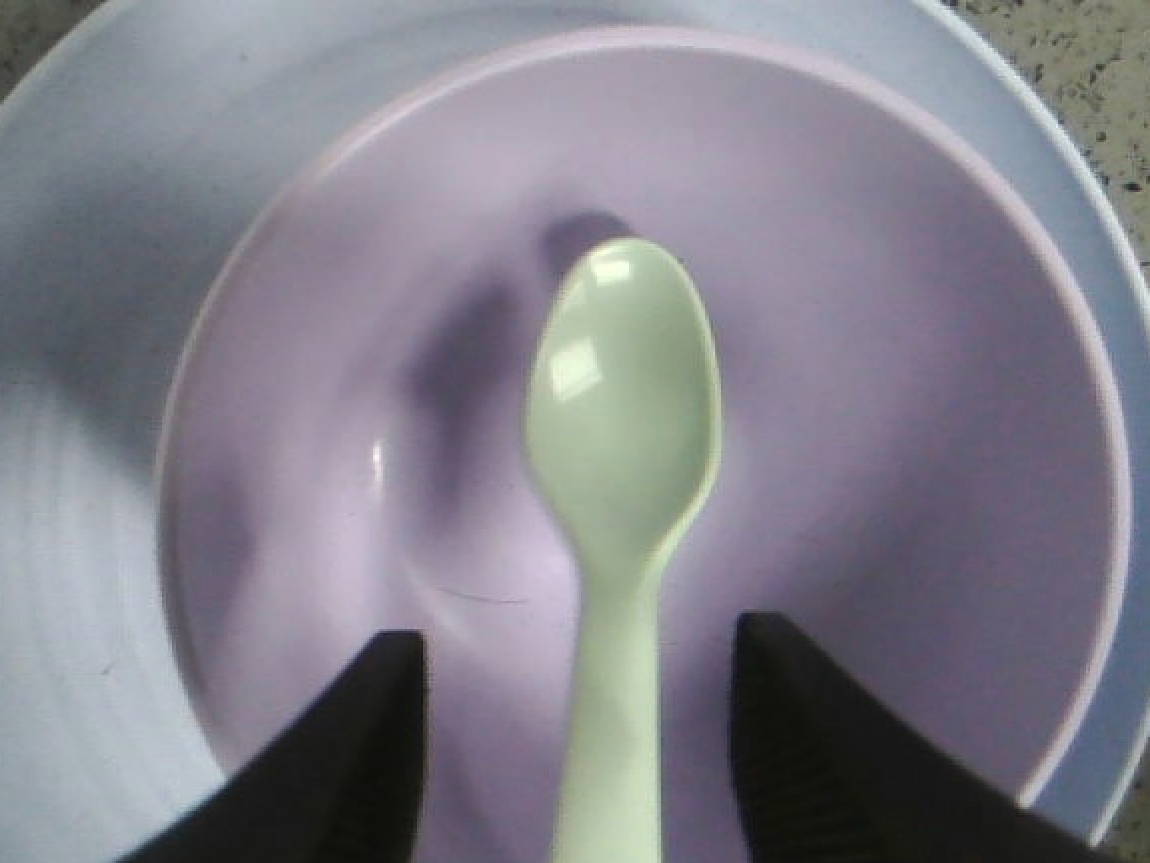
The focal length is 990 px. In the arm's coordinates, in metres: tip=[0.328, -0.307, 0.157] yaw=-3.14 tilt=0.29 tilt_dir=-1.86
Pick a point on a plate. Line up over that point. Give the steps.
Plate: pixel (920, 495)
Going straight down, the gripper lands at: (558, 614)
Error right in the picture ≈ 0.061 m
Error up in the picture ≈ 0.017 m
Picture right, in the arm's axes = (cos(yaw), sin(yaw)) = (cos(-3.14), sin(-3.14)) = (-1.000, -0.002)
Picture up, in the arm's axes = (-sin(yaw), cos(yaw)) = (0.002, -1.000)
Move = error right × picture right + error up × picture up = 0.061 × (-1.000, -0.002) + 0.017 × (0.002, -1.000) = (-0.061, -0.017) m
Target = tip + move = (0.328, -0.307) + (-0.061, -0.017) = (0.267, -0.324) m
Length of the move = √((-0.061)² + (-0.017)²) = 0.063 m
Lined up already (within 0.02 m)? 0.063 ≥ 0.02, so no
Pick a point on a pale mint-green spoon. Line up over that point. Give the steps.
Pale mint-green spoon: pixel (626, 385)
Going straight down, the gripper lands at: (558, 614)
Error right in the picture ≈ 0.013 m
Error up in the picture ≈ 0.035 m
Picture right, in the arm's axes = (cos(yaw), sin(yaw)) = (cos(-3.14), sin(-3.14)) = (-1.000, -0.002)
Picture up, in the arm's axes = (-sin(yaw), cos(yaw)) = (0.002, -1.000)
Move = error right × picture right + error up × picture up = 0.013 × (-1.000, -0.002) + 0.035 × (0.002, -1.000) = (-0.013, -0.035) m
Target = tip + move = (0.328, -0.307) + (-0.013, -0.035) = (0.315, -0.342) m
Length of the move = √((-0.013)² + (-0.035)²) = 0.037 m
Lined up already (within 0.02 m)? 0.037 ≥ 0.02, so no
